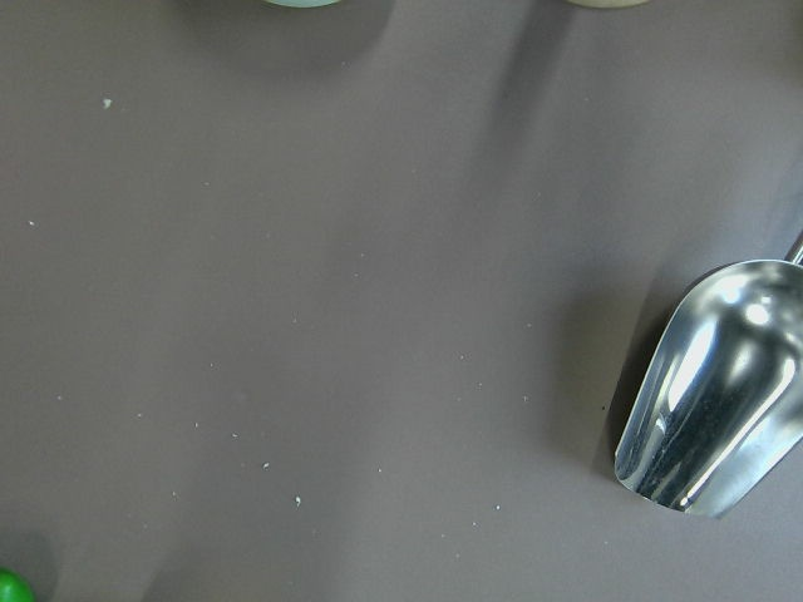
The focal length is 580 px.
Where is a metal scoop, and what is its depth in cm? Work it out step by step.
Pixel: (715, 420)
Edges: (682, 511), (779, 261)
Apparent span = sqrt((779 - 682)^2 + (511 - 261)^2) = 268 px
Actual span ≈ 14.4 cm
Depth = focal length * actual span / apparent span = 580 * 14.4 / 268 = 31.2 cm
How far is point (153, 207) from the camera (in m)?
0.339
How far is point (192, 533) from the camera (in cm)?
32.8
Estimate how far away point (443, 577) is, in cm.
33.0
